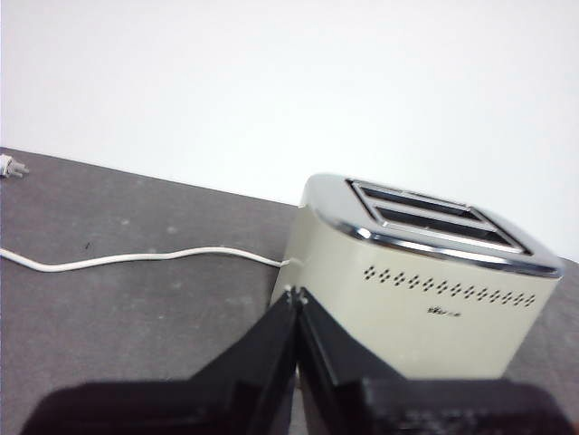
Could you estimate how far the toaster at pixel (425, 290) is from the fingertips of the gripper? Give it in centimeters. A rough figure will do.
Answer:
24
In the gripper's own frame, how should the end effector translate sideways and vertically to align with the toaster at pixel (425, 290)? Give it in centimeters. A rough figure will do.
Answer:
11 to the right; 11 down
